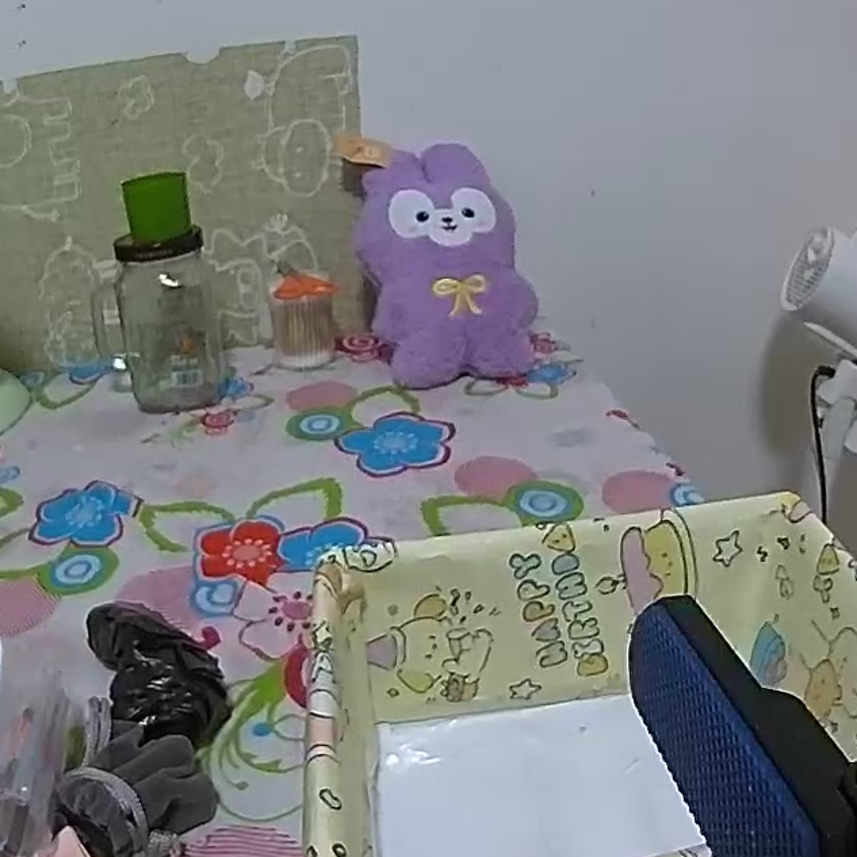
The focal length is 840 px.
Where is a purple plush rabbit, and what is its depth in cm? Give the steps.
Pixel: (435, 236)
Edge pixels: (376, 282), (513, 251)
Size in pixels = √((513 − 376)² + (282 − 251)²) = 140 px
Physical size ≈ 12.0 cm
Distance = focal length × physical size / size in pixels = 840 × 12.0 / 140 = 72.0 cm
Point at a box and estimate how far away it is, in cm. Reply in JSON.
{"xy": [435, 639], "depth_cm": 30.8}
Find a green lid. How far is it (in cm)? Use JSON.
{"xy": [156, 199], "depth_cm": 63.0}
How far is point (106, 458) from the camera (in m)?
0.612
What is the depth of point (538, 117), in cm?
75.2
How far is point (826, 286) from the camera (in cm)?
65.6
